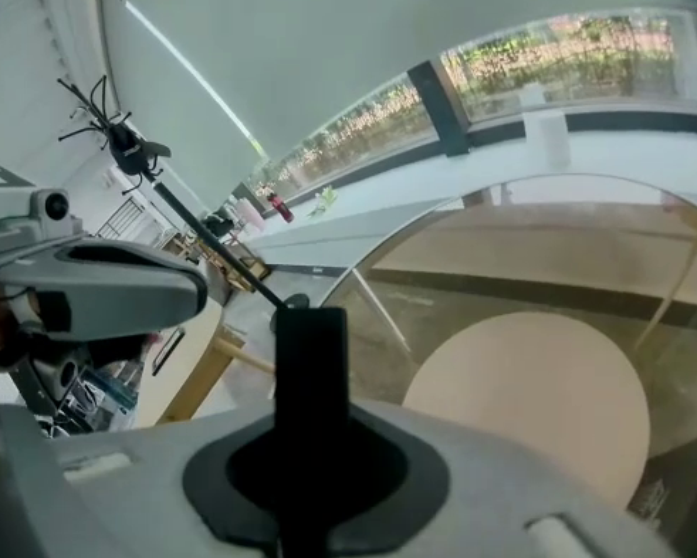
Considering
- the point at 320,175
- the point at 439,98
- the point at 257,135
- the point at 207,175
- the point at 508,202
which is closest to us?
the point at 508,202

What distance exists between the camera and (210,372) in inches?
22.32

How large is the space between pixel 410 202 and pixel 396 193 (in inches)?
4.39

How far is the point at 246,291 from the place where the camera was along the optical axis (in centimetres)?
224.6

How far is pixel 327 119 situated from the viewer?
71.7cm

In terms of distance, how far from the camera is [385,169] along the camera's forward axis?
2.904 ft

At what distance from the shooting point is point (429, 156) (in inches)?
28.78

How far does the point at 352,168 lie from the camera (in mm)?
1033

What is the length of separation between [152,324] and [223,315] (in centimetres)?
61.9

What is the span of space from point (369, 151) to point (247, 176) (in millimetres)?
894

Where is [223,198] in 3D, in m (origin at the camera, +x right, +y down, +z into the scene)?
(-1.205, -0.805, 1.816)

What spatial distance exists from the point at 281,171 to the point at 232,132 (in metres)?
0.45

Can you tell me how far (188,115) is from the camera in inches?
40.16

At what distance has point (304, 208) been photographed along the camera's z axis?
1.26 meters

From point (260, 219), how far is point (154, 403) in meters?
1.41

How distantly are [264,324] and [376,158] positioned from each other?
53.88 inches

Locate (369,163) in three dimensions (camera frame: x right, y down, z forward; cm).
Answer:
(10.4, -52.2, 91.4)

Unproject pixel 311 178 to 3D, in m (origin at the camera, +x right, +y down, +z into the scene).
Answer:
(-0.235, -0.672, 1.334)

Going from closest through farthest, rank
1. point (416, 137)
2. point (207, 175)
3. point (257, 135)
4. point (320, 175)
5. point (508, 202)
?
point (508, 202) < point (416, 137) < point (257, 135) < point (320, 175) < point (207, 175)

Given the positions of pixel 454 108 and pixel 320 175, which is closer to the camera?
pixel 454 108

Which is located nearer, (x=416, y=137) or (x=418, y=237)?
(x=418, y=237)

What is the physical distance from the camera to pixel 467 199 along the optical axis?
32.7cm

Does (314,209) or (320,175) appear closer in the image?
(314,209)
